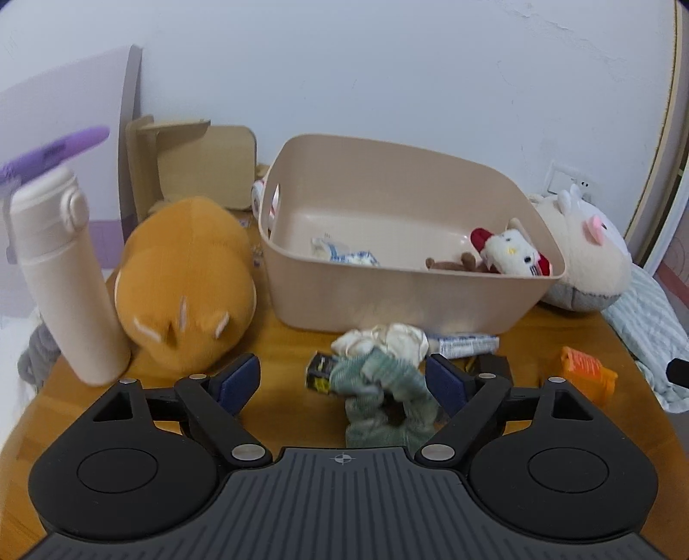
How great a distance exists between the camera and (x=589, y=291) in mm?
314

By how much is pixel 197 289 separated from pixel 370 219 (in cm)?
26.7

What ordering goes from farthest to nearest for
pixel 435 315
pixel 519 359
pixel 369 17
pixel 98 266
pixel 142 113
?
pixel 142 113
pixel 369 17
pixel 519 359
pixel 435 315
pixel 98 266

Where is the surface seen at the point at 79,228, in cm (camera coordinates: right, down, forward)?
(-17.4, -3.9, 15.8)

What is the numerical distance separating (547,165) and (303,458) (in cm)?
67.9

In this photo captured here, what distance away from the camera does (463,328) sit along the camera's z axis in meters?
0.28

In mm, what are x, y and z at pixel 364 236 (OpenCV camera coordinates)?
(29, -66, 415)

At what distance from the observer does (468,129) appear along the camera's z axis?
0.48 meters

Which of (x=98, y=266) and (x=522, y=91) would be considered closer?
(x=98, y=266)

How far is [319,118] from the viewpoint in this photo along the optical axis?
47.0 cm

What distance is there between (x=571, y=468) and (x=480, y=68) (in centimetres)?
57.8

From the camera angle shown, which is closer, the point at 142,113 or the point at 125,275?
the point at 125,275

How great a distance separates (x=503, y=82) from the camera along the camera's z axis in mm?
426

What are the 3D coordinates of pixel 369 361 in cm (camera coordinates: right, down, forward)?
(1.9, 5.1, 21.9)

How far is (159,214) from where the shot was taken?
26.4 cm

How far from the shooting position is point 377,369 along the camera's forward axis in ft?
0.70

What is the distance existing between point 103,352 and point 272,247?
0.17 metres

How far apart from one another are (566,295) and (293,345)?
33.2cm

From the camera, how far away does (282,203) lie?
34.0 centimetres

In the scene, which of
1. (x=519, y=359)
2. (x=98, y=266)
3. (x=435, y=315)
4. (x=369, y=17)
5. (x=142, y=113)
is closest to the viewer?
(x=98, y=266)

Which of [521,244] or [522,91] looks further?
[522,91]

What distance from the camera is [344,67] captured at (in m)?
0.42

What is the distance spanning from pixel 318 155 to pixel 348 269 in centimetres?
19.7
